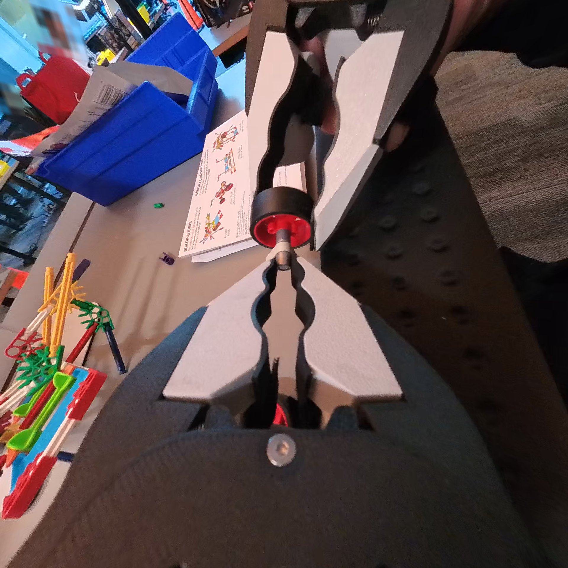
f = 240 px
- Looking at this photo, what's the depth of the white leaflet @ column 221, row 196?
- ~0.26m
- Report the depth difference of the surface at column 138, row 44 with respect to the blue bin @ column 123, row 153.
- ~1.92m
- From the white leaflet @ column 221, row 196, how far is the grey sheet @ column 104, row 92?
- ~0.19m
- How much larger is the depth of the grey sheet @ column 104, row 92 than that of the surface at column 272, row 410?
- ~0.12m
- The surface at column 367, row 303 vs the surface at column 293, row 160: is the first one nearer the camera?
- yep
